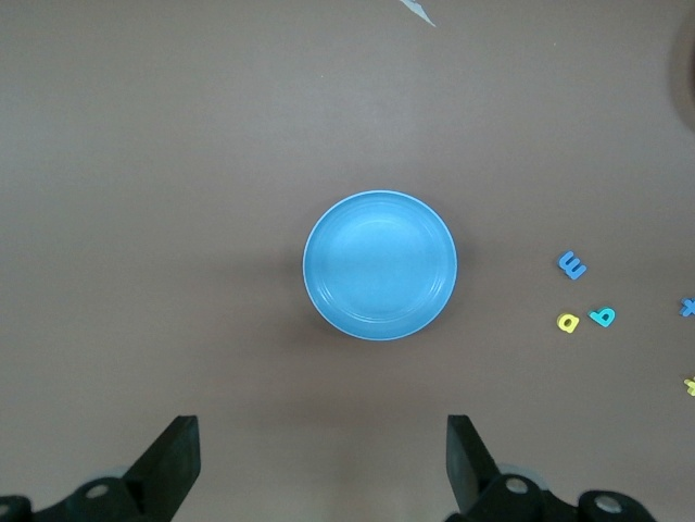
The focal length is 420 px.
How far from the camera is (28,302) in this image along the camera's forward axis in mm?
580

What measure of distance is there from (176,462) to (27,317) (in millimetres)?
603

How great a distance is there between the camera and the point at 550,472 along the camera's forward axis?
0.629 meters

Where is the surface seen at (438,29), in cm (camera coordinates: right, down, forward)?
(10.6, -28.5, 50.5)

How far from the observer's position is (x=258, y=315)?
58.2cm

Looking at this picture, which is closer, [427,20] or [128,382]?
[427,20]

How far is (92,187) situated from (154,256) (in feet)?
0.384

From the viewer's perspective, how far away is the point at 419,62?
513 millimetres

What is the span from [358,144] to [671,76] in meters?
0.393

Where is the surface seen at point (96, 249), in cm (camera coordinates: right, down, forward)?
(-34.4, -2.2, 56.4)

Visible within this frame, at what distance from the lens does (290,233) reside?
1.830ft

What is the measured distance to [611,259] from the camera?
562 millimetres

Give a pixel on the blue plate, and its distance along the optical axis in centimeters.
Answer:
(379,264), 56.0 centimeters

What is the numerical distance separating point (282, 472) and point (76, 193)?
1.606 feet

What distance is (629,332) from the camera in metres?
0.583

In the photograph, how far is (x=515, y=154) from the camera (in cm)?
53.5

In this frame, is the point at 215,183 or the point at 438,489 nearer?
the point at 215,183

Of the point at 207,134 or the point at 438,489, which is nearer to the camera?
the point at 207,134
